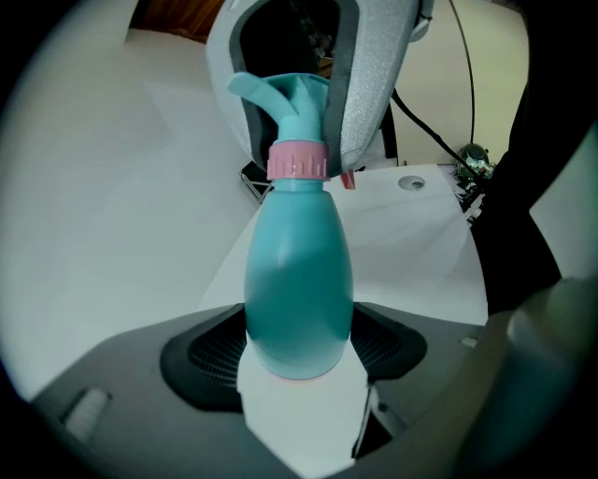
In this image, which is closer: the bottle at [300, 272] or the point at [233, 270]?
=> bottle at [300, 272]
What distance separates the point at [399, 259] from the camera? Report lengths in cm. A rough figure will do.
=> 18
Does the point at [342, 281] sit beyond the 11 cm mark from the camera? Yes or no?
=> No.
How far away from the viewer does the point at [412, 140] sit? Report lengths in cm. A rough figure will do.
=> 100
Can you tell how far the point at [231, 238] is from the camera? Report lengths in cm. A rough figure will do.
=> 110
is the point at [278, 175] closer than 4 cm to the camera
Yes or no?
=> No.
